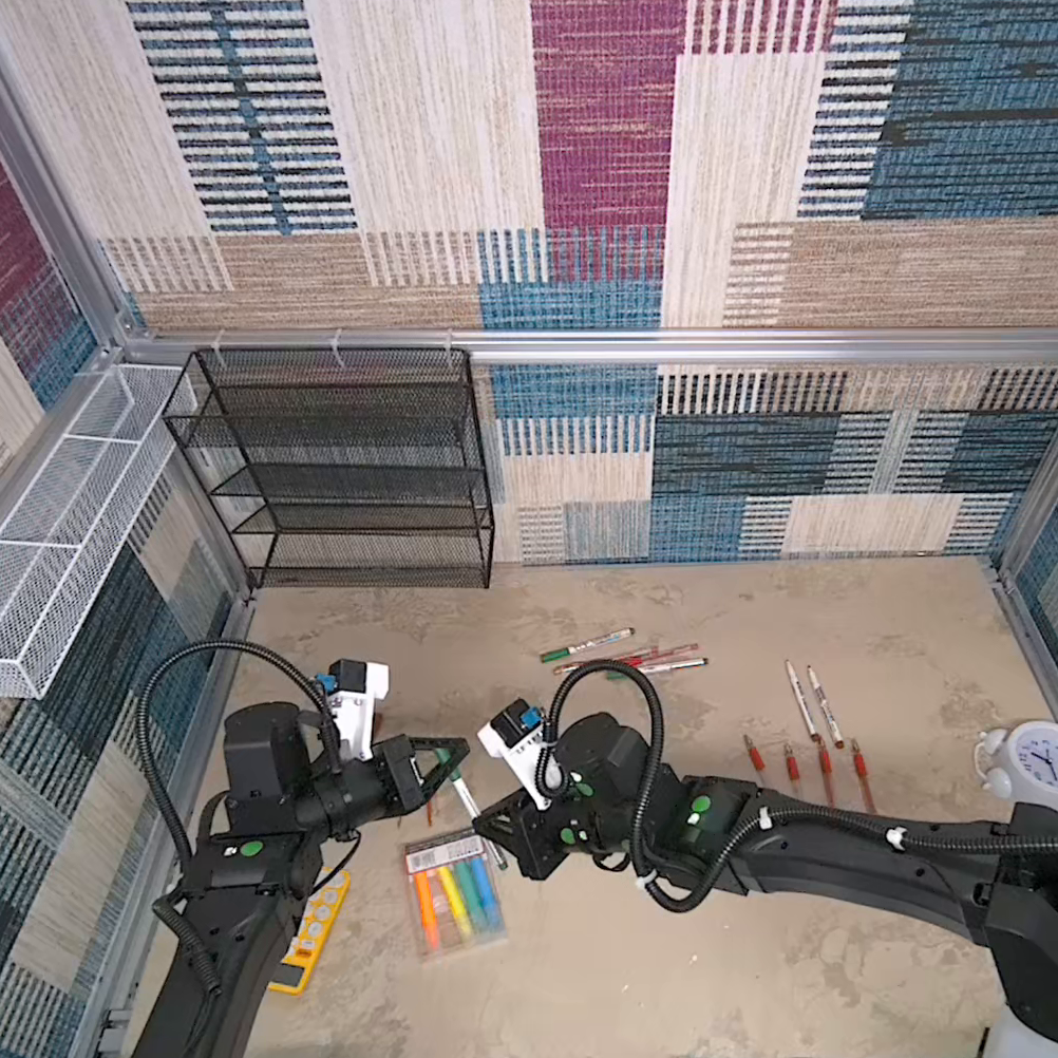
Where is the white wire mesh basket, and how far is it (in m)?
(12, 620), 0.719 m
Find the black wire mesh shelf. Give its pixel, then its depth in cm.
(325, 468), 111.3 cm
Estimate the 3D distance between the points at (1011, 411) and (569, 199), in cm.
64.1
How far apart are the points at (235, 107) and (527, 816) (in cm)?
72.6
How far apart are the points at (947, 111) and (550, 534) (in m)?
0.693
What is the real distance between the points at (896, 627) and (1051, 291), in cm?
45.3
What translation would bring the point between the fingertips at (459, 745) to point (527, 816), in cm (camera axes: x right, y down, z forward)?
7.5, 4.8, -10.0
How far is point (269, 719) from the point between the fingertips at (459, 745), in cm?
20.2
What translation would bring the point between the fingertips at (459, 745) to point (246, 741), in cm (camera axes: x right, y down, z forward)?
-12.7, -2.6, -18.7
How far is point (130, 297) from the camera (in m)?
0.918
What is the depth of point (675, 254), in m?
0.893
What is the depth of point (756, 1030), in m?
0.814
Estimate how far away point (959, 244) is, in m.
0.891
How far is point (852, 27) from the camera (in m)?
0.726
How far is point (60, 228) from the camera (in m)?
0.828
